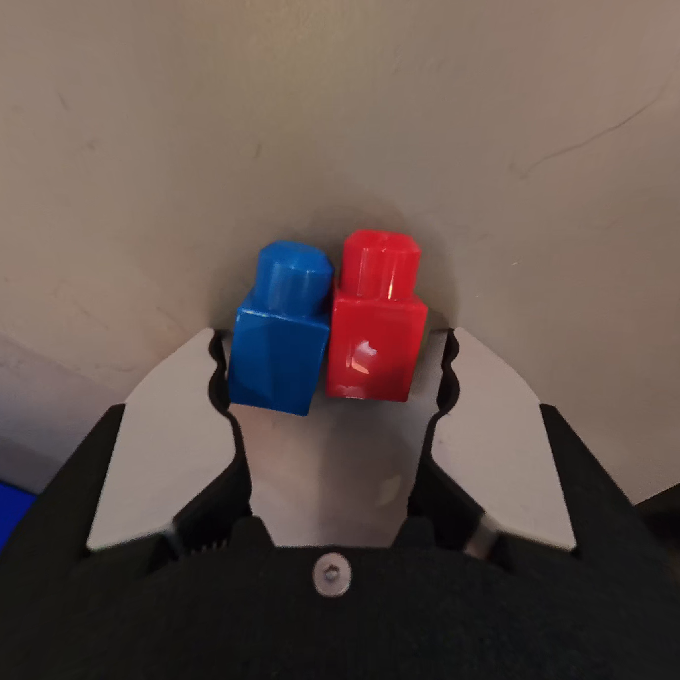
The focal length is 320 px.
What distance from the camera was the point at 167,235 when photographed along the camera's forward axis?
0.12 meters

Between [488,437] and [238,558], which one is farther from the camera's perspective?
[488,437]

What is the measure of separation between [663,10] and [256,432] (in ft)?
0.70

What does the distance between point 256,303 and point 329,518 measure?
14.6 centimetres

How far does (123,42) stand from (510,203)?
0.14 m

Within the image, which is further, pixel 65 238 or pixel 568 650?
pixel 65 238

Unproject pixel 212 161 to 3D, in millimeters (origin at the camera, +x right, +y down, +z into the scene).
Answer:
(-45, -62, 114)

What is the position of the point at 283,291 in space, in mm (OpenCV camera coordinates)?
(-19, -16, 107)

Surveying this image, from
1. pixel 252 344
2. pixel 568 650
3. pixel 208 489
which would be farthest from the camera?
pixel 252 344

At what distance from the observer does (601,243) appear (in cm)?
13.1

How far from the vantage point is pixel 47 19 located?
3.83 inches

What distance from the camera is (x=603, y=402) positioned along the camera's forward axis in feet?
0.54

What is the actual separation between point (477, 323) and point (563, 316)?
38 millimetres

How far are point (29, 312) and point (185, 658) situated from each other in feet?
0.50

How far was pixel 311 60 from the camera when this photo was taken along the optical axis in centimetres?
10.4

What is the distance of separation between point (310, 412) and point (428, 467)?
0.317ft

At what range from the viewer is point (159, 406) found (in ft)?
0.28

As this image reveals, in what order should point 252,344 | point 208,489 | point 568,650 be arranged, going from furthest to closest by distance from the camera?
point 252,344 → point 208,489 → point 568,650

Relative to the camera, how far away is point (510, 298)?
13.9cm

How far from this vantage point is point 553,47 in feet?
0.35

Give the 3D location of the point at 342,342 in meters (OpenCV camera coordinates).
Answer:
(0.001, 0.001, 0.112)

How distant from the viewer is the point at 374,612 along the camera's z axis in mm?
44

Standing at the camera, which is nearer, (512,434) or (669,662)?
(669,662)
